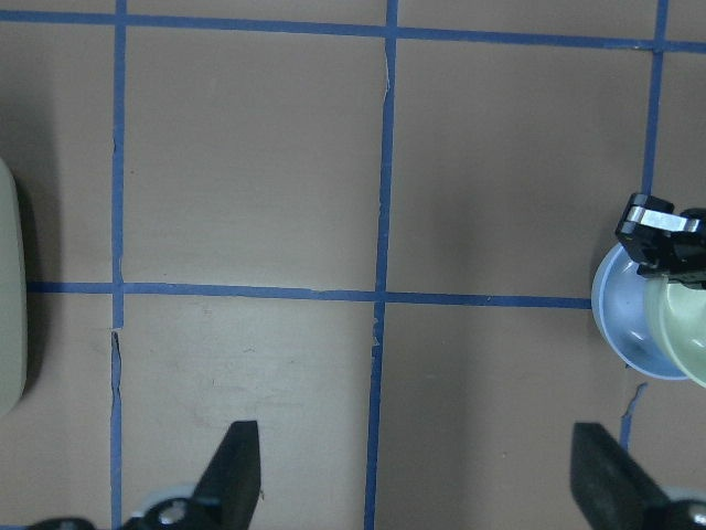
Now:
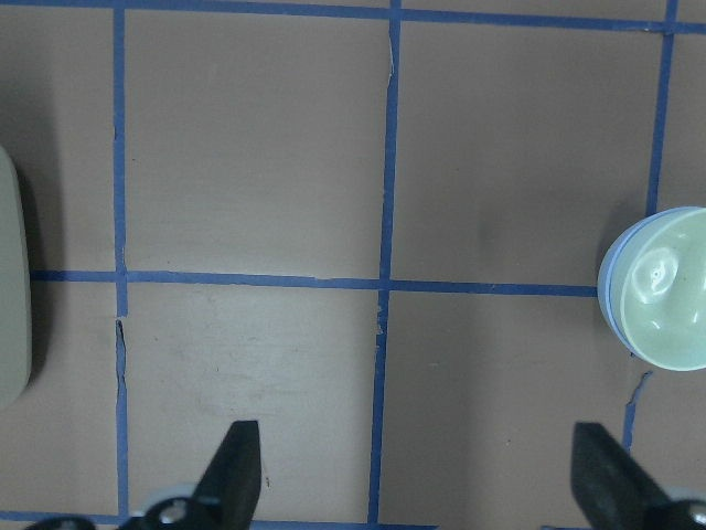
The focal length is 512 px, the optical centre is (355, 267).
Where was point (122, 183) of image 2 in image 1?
[121, 196]
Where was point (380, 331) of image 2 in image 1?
[376, 343]
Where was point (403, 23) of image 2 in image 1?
[398, 41]
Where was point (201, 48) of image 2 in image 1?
[200, 63]
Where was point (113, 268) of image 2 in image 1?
[109, 280]
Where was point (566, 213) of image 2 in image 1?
[559, 226]
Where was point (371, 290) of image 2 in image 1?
[367, 302]
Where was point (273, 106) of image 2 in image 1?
[270, 120]
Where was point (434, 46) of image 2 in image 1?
[429, 63]
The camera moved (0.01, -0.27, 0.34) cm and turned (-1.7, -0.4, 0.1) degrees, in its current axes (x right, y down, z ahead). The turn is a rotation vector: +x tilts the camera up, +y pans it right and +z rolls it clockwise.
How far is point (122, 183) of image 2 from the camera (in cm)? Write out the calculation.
Same point in image 1: (121, 196)
Lens distortion: small
Without the rotation = (121, 196) rotated by (1.7, 0.4, -0.1) degrees = (124, 181)
Parallax in x = 124 - 122 = 2 px, too small to triangulate
Depth by eye: about 46.4 cm
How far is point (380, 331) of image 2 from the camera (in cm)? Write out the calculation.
Same point in image 1: (376, 343)
Lens distortion: small
Without the rotation = (376, 343) rotated by (1.7, 0.4, -0.1) degrees = (380, 328)
Parallax in y = 328 - 331 = -3 px, too small to triangulate
Depth by eye: about 48.0 cm
